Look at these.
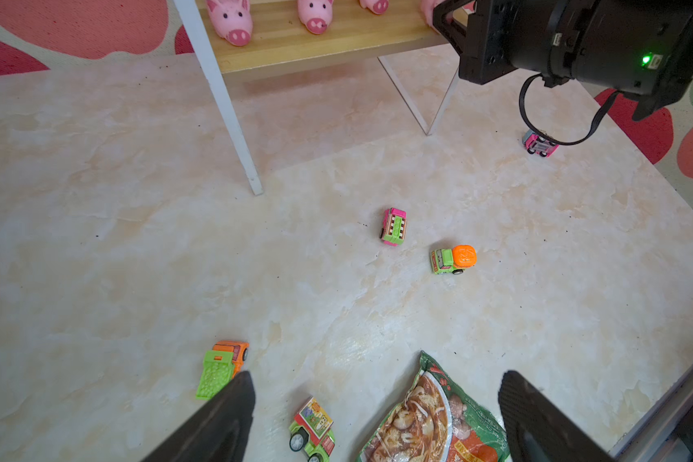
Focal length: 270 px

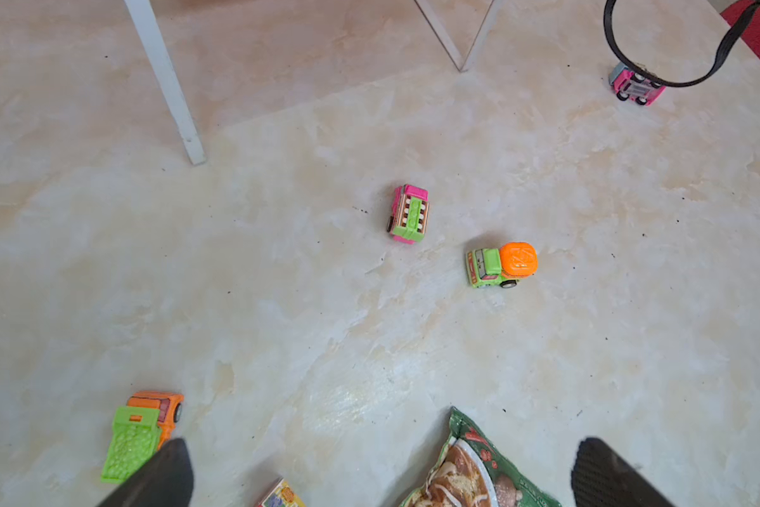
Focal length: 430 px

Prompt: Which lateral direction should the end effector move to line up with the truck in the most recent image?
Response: right

